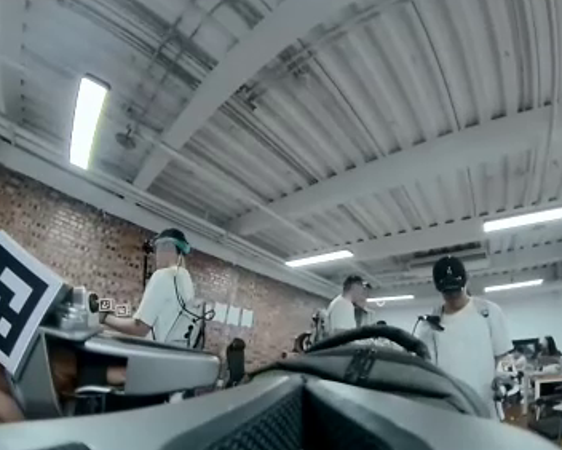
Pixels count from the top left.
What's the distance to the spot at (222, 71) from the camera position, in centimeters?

Approx. 152.2 cm

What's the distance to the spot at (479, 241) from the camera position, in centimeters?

Approx. 332.0 cm

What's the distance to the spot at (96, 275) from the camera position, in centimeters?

Approx. 265.4 cm

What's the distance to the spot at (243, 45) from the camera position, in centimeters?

Approx. 142.0 cm

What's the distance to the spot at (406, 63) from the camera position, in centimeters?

Approx. 144.4 cm

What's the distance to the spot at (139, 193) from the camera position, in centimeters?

Approx. 285.2 cm

